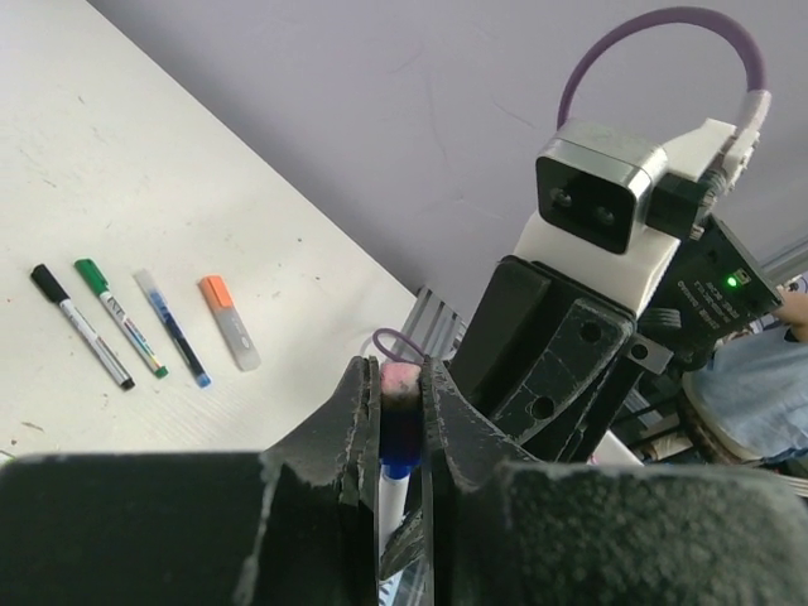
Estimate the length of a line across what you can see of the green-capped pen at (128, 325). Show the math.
Real size ≈ 14.0 cm
Edges: (81, 259), (164, 375)
Size in the image = √((164 - 81)² + (375 - 259)²) = 143 px
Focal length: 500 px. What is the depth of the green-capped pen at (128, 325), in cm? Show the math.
Depth = focal length × real size / size in the image = 500 × 14.0 / 143 = 49.0 cm
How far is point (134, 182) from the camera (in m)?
0.576
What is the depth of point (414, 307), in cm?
79.2
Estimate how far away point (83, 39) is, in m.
0.651
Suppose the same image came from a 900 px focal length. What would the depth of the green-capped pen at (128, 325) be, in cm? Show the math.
Depth = focal length × real size / size in the image = 900 × 14.0 / 143 = 88.1 cm
